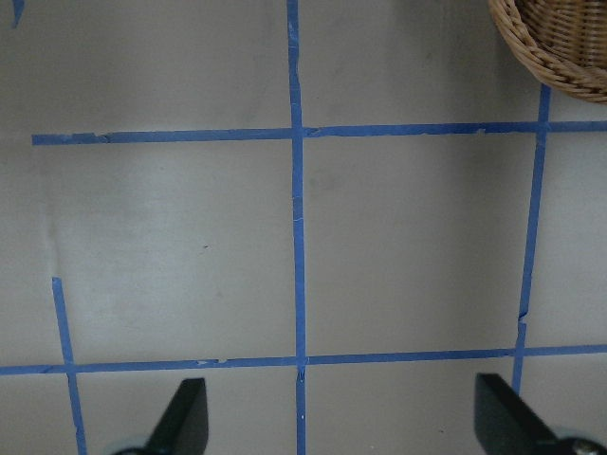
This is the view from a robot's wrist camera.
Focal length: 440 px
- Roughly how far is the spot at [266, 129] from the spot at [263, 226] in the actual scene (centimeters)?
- About 9.4 cm.
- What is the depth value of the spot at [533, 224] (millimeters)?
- About 444 mm.
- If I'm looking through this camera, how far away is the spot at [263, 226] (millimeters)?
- About 437 mm.
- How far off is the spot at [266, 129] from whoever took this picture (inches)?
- About 16.4 in.
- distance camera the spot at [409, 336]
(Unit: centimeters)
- About 46.9 cm.
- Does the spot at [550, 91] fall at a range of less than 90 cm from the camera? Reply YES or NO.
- YES.
